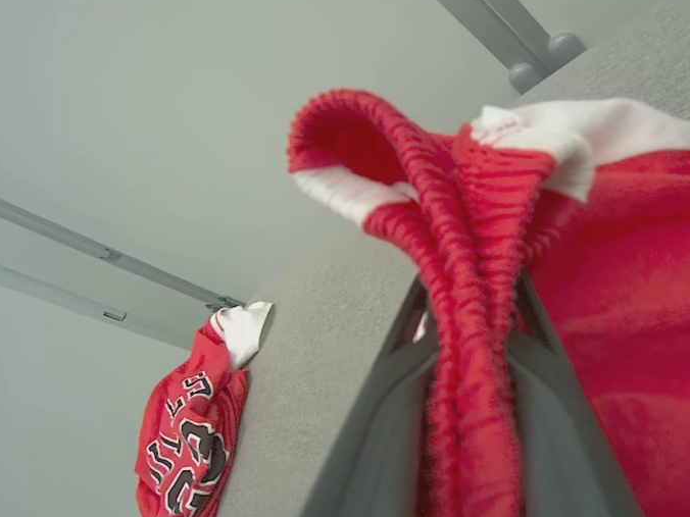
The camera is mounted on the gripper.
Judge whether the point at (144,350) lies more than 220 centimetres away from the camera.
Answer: no
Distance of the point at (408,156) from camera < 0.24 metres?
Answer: yes
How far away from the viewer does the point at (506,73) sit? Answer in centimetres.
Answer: 65.9
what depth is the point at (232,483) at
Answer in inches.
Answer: 17.8
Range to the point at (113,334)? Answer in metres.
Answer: 1.052
